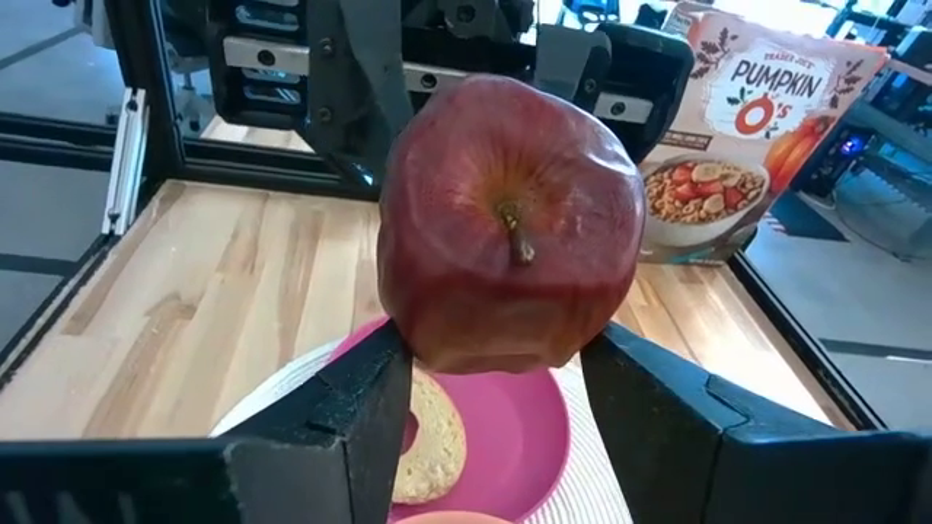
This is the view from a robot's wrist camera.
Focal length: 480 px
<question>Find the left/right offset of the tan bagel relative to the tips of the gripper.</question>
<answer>Left 0.03 meters.</answer>
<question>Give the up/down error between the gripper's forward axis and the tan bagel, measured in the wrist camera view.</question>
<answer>Down 0.19 meters.</answer>
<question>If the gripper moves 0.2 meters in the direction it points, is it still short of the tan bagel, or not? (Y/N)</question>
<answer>N.</answer>
